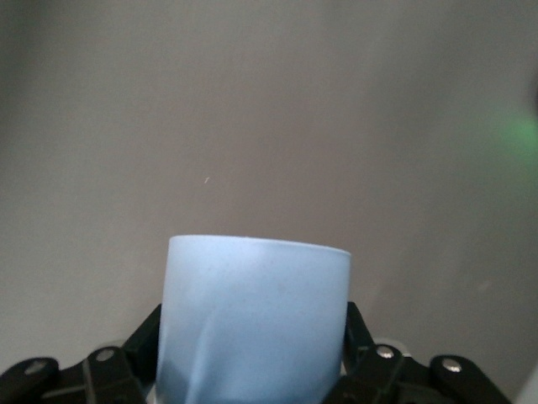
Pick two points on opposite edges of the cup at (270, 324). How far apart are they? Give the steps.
Physical size ~ 7.3 cm
Endpoints: (161, 317), (344, 330)
Apparent size = sqrt((344 - 161)**2 + (330 - 317)**2) = 183 px
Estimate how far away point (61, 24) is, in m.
0.464
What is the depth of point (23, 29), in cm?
46.2
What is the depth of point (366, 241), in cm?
55.2
